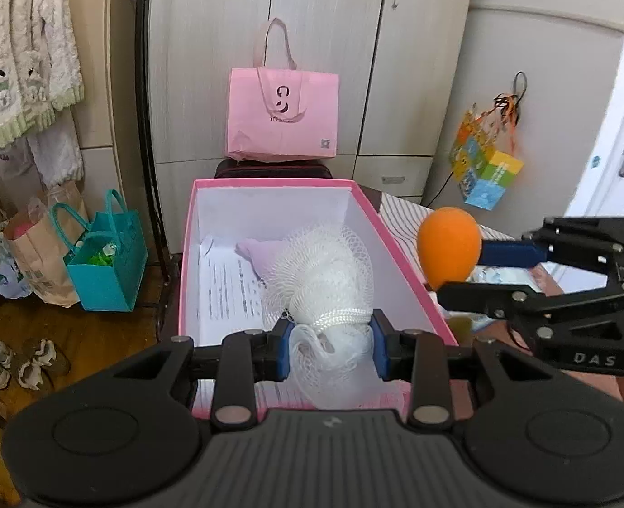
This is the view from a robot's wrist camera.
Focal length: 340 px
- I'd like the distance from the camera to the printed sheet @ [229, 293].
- 39.3cm
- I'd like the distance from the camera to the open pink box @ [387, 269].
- 34.8cm
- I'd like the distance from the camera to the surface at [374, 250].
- 37.5cm
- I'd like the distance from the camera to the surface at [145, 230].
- 122.4cm
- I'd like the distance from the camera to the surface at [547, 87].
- 67.4cm
